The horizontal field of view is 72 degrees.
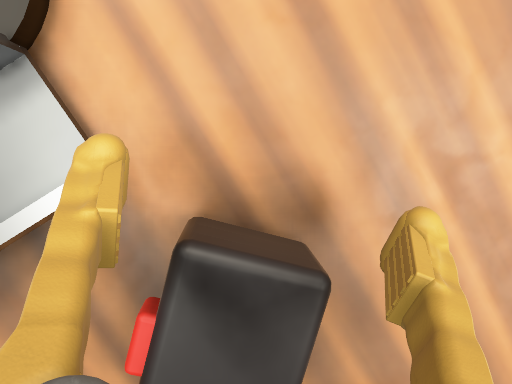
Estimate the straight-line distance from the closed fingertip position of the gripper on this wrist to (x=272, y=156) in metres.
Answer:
0.042

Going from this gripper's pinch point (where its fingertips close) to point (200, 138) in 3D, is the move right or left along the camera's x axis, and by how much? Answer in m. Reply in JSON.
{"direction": "left", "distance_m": 0.030}

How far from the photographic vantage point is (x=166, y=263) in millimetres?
175

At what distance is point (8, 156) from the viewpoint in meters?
0.155

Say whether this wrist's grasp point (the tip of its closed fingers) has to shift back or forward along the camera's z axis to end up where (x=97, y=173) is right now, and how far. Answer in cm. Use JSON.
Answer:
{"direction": "back", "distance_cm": 3.1}

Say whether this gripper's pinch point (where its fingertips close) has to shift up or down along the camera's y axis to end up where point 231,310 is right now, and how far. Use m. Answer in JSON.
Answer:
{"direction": "down", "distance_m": 0.039}

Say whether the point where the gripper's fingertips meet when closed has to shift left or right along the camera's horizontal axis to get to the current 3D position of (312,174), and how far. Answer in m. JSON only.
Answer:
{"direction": "right", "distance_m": 0.025}

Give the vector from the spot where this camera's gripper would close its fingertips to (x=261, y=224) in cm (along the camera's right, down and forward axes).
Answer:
(0.0, 1.2, 4.0)

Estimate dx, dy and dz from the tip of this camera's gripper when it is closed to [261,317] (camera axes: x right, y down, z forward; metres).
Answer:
(-0.001, 0.042, -0.006)

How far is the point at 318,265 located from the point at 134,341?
2.98 inches

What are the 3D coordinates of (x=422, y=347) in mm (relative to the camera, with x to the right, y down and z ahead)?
(44, 41, 93)

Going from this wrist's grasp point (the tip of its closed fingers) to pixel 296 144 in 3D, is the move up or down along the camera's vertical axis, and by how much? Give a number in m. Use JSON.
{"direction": "up", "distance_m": 0.027}

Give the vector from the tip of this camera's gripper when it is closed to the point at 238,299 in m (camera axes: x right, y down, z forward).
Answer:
(-0.010, 0.035, -0.008)

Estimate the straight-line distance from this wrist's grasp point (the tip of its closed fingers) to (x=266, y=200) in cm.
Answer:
3.9

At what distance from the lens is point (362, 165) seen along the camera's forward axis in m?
0.176

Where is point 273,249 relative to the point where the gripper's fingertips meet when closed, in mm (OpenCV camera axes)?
(4, 20, 10)

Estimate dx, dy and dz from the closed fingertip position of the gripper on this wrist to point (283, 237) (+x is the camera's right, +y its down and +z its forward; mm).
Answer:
(10, 18, 36)

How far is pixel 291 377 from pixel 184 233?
0.068 metres

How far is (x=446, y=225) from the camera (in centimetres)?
18.3

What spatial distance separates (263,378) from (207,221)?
0.068 metres
